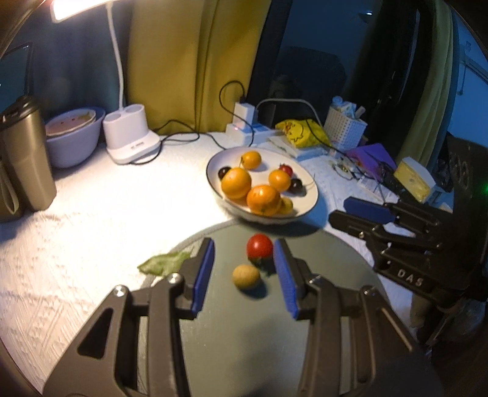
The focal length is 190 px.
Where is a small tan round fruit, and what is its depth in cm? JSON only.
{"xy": [245, 276], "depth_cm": 16.1}
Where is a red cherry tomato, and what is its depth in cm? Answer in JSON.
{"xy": [259, 246], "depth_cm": 18.6}
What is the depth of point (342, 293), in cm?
6.8
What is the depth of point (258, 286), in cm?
17.8
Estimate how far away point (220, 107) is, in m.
0.390
